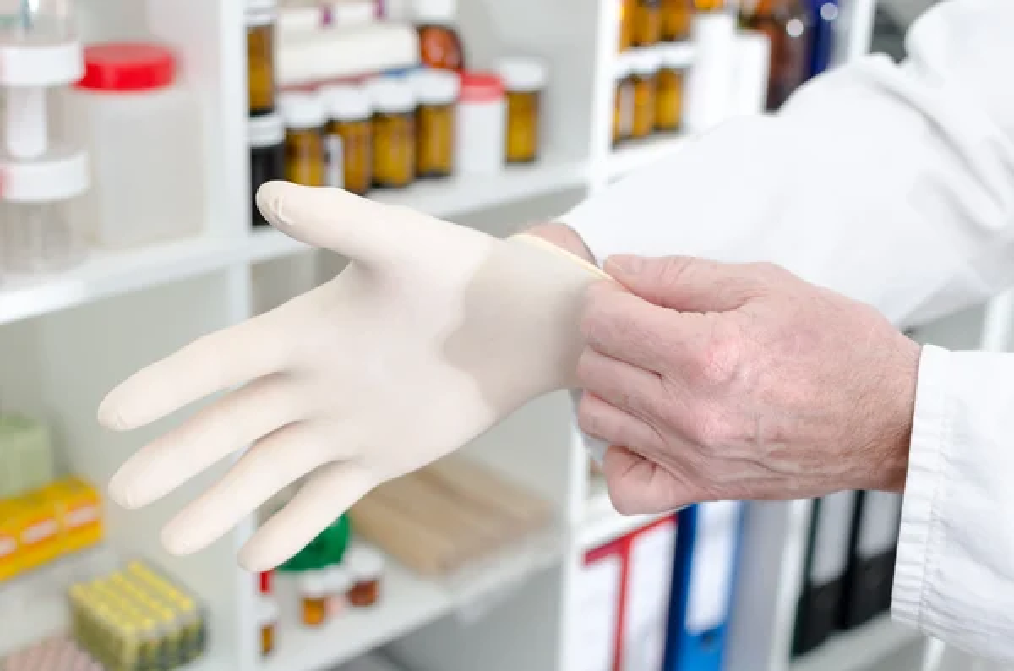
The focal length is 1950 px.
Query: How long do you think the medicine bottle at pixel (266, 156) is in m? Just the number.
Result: 0.07
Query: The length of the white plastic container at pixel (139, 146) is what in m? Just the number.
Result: 0.12
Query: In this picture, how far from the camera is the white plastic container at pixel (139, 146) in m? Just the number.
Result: 1.20
